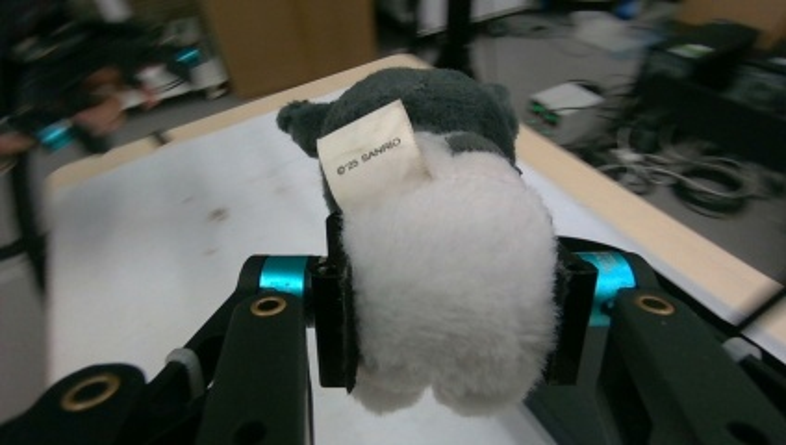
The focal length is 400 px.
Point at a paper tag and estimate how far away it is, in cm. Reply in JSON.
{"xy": [369, 152], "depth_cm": 8.2}
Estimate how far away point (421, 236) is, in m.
0.07
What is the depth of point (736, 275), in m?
0.38
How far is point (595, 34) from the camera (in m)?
2.26
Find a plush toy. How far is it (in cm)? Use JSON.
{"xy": [449, 240], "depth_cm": 7.5}
